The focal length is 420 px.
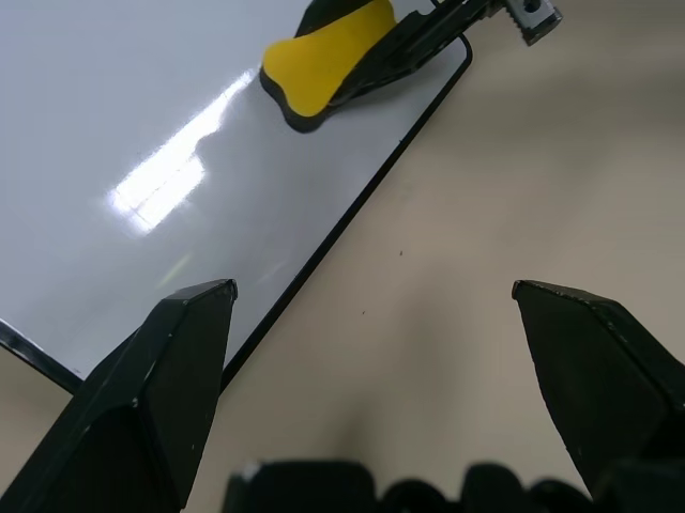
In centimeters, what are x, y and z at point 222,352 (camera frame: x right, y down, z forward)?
(-2.6, 2.1, 9.3)

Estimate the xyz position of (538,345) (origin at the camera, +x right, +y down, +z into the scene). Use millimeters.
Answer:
(44, 20, 94)

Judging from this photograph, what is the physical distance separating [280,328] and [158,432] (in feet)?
0.384

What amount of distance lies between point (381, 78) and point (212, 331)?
0.141 metres

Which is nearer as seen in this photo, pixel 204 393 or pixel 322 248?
pixel 204 393

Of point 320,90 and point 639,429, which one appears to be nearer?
point 639,429

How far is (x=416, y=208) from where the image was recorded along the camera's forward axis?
0.701ft

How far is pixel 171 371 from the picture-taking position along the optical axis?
6.6 centimetres

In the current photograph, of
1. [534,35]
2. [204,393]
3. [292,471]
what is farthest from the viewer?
[534,35]

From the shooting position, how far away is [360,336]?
0.178 metres

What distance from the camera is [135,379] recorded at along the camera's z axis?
2.37 inches

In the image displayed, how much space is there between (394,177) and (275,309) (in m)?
0.094

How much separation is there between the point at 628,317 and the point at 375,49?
0.149 metres

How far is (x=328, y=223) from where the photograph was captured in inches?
8.25

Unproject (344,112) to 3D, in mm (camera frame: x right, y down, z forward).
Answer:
(1, -74, 213)

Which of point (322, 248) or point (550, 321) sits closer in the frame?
point (550, 321)

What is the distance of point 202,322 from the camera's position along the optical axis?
79mm

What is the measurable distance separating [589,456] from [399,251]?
0.436 feet

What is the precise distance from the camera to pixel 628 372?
65 mm

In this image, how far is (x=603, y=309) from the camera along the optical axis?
7.4cm

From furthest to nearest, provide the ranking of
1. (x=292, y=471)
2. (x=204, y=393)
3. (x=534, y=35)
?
(x=534, y=35) → (x=204, y=393) → (x=292, y=471)

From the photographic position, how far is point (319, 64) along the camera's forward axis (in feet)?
0.620
